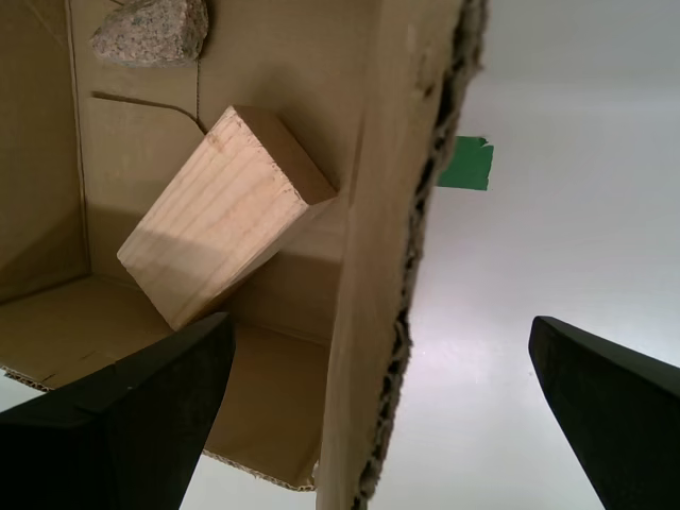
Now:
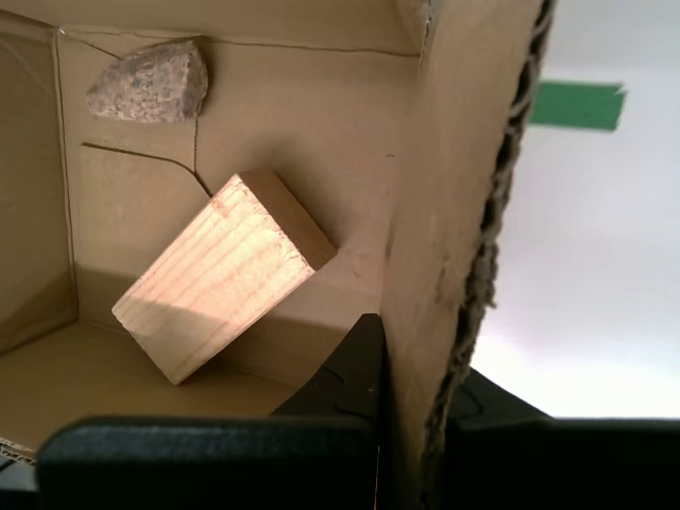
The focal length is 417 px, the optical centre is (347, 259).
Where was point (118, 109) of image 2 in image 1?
[120, 50]
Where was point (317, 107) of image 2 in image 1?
[315, 43]
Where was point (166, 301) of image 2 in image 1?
[166, 242]
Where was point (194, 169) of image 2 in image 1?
[197, 116]
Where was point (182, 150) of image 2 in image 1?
[185, 97]
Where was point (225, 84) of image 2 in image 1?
[225, 25]
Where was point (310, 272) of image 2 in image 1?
[304, 206]
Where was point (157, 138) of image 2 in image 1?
[161, 85]
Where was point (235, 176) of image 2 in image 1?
[229, 108]
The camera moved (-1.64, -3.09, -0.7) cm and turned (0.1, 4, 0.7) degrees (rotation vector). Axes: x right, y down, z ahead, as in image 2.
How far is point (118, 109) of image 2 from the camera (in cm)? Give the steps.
Match in image 1: (120, 50)
Lens distortion: small
Without the rotation = (120, 50) rotated by (-0.1, -4, -0.7) degrees = (78, 45)
Disparity in y = 45 - 109 = -64 px
Pixels from centre = 45 - 259 = -214 px
Depth = (focal length · move down - pixels from centre · move ahead) / disparity = (417 · (-3.09) - (-214) · (-0.7)) / (-64) = (-1288.53 - 149.8) / (-64) = -1438.33 / (-64) = 22.5 cm
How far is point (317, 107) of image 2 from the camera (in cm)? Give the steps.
Match in image 1: (315, 43)
Lens distortion: small
Without the rotation = (315, 43) rotated by (-0.1, -4, -0.7) degrees = (283, 43)
Disparity in y = 43 - 107 = -64 px
Pixels from centre = 43 - 259 = -216 px
Depth = (focal length · move down - pixels from centre · move ahead) / disparity = (417 · (-3.09) - (-216) · (-0.7)) / (-64) = (-1288.53 - 151.2) / (-64) = -1439.73 / (-64) = 22.5 cm
